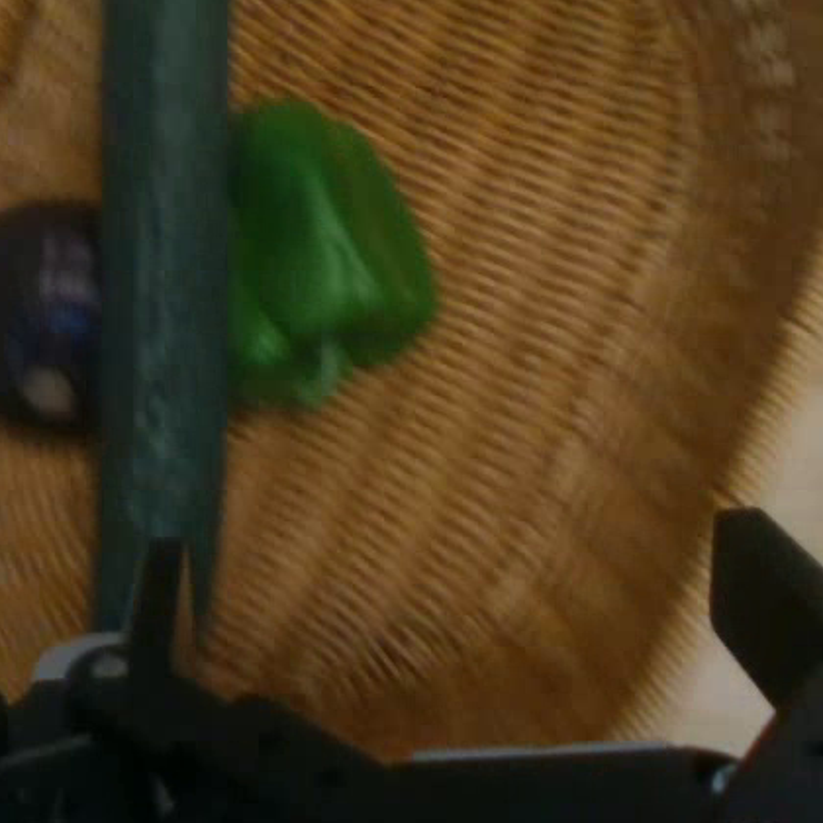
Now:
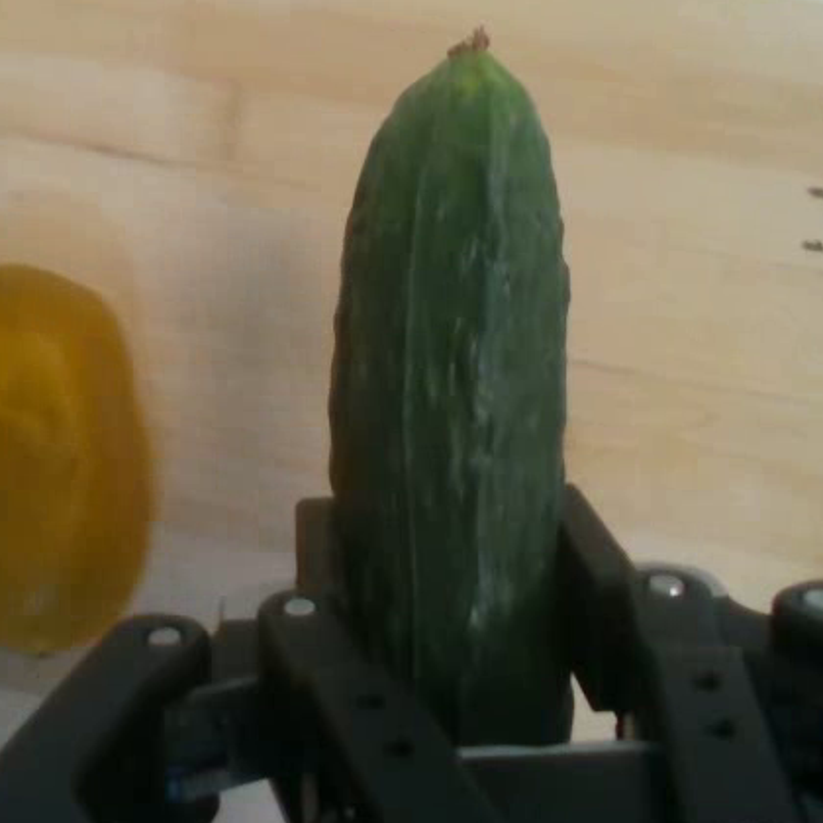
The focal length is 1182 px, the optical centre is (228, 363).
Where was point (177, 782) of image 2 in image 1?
moved
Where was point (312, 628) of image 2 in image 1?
on the gripper
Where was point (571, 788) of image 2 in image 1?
on the gripper
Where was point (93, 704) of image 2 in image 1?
on the gripper
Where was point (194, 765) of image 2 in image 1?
moved
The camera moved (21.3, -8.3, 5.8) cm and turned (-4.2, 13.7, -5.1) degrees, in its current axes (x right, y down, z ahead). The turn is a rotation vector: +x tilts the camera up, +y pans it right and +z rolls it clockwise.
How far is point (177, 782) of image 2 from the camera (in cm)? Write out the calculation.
In image 1: it moved, so can't triangulate
Depth by eye ≈ 13.0 cm
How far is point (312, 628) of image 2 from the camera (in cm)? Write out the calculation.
In image 1: it moves with the camera, so can't triangulate
Depth by eye ≈ 12.8 cm
